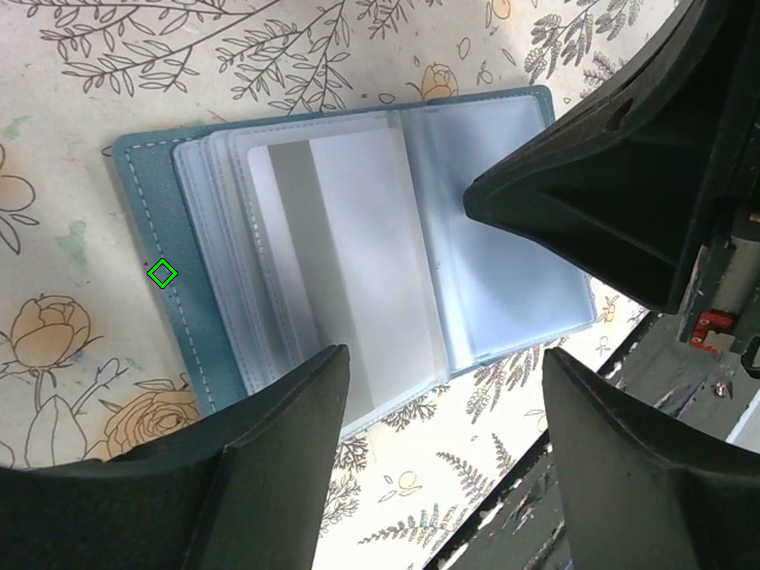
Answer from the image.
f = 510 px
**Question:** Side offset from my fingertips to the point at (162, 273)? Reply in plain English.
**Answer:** The lateral shift required before the jaws line up with the point at (162, 273) is 7.8 centimetres to the left.

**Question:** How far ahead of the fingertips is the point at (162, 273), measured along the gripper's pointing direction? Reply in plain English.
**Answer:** Moving straight along its axis, the tool tip reaches the level of the point at (162, 273) after 1.2 centimetres.

